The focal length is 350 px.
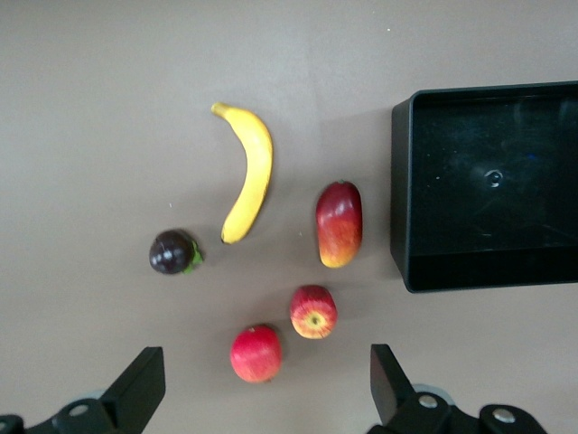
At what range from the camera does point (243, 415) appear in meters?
0.607

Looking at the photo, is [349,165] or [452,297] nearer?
[349,165]

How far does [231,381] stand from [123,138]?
1.372 feet

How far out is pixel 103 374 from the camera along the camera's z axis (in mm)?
579

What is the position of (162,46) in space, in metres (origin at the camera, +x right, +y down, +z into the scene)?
(-0.168, -0.225, 0.449)

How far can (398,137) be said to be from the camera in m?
0.434

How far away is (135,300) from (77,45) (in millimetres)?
365

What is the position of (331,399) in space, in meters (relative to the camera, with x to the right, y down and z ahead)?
(0.069, 0.307, 0.600)

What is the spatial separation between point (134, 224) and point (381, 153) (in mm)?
371

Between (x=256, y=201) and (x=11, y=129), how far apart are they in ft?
1.144

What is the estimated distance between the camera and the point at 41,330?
0.556 m

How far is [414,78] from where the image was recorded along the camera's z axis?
0.464 m

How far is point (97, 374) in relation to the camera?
1.901 ft

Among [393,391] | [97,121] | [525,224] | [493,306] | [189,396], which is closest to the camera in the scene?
[393,391]

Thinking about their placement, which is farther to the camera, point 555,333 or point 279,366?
point 555,333

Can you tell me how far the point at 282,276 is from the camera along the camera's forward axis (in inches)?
21.14

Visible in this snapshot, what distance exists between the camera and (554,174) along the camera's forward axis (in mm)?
501

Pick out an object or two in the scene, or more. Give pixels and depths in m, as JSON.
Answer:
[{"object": "banana", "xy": [248, 172], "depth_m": 0.465}, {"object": "box", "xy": [402, 191], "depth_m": 0.434}, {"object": "apple", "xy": [313, 311], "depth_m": 0.483}]
